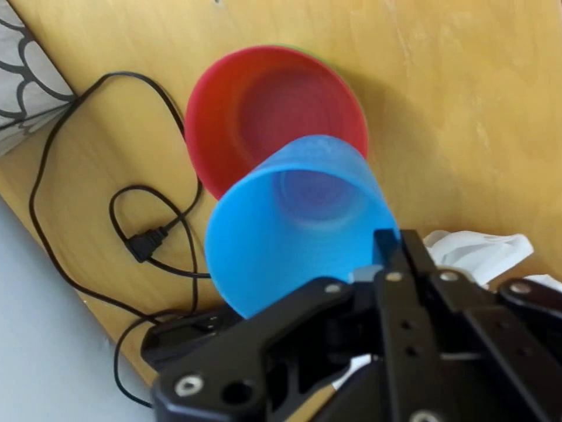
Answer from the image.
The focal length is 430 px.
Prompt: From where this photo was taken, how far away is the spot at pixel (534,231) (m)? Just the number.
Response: 0.31

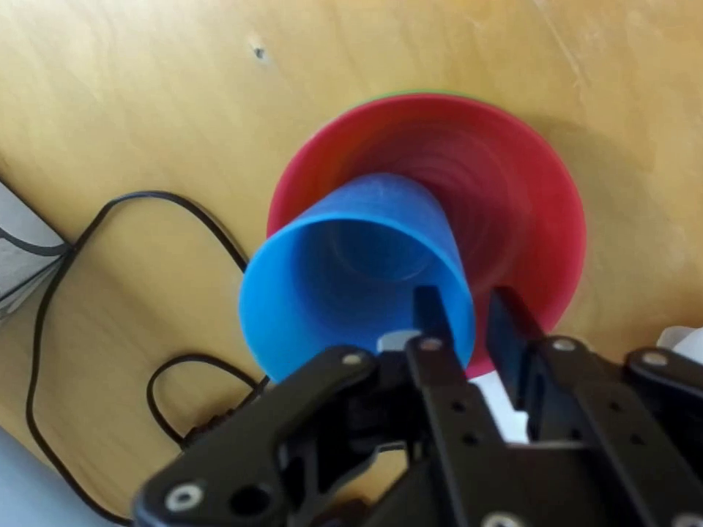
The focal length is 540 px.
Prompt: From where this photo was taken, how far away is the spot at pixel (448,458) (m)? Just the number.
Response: 0.08

